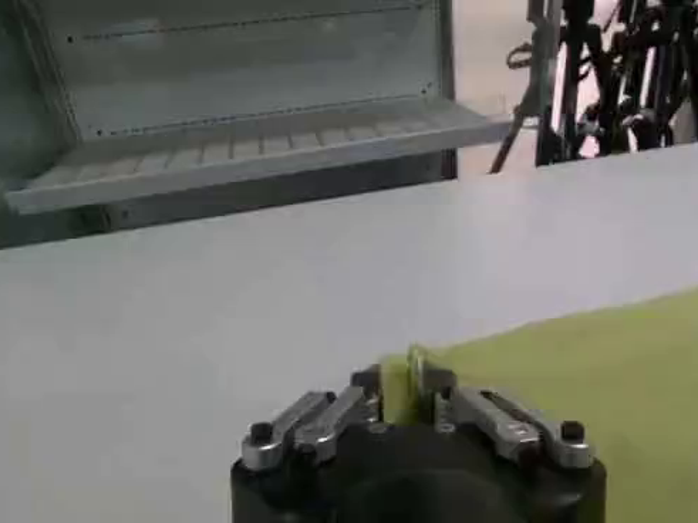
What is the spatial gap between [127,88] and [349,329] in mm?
1065

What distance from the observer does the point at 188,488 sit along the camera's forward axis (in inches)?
6.80

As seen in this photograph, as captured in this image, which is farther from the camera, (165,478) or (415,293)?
(415,293)

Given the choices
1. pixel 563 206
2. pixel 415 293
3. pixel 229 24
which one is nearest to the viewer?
pixel 415 293

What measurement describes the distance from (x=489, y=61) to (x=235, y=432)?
1.248m

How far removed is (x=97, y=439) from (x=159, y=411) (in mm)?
25

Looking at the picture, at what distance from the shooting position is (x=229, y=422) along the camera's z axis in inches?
7.77

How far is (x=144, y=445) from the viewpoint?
0.630 ft

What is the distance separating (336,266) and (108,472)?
0.164m

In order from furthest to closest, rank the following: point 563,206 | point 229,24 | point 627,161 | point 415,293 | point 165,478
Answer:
point 229,24 → point 627,161 → point 563,206 → point 415,293 → point 165,478

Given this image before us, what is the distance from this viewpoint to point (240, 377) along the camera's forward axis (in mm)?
220

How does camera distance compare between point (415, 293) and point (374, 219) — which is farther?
point (374, 219)

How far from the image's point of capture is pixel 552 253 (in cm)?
28.8

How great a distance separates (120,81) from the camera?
1076 mm

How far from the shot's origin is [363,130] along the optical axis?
892mm

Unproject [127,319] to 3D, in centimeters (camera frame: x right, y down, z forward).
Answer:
(-12.6, 3.3, 27.3)

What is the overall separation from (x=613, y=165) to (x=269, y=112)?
86.9cm

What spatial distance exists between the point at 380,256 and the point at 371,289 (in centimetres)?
3.8

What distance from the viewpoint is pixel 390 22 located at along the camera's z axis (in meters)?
1.124

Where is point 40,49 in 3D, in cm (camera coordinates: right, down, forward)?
(-63.7, -44.0, 100.5)

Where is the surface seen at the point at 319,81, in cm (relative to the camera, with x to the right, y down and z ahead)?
(-7.1, -43.9, 115.5)

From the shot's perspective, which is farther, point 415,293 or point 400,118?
point 400,118

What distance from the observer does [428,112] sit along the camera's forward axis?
0.955 m
